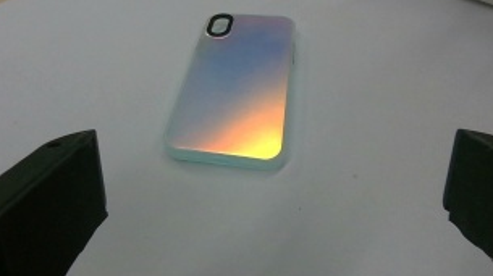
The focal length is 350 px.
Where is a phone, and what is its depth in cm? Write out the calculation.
Location: (235, 89)
Endpoints: (183, 84), (289, 95)
Size in the image = sqrt((289 - 183)^2 + (95 - 84)^2) = 107 px
Physical size ≈ 7.6 cm
Distance from the camera = focal length * physical size / size in the image = 350 * 7.6 / 107 = 24.9 cm
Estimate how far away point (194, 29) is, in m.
0.303
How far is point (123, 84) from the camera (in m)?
0.259
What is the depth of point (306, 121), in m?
0.233
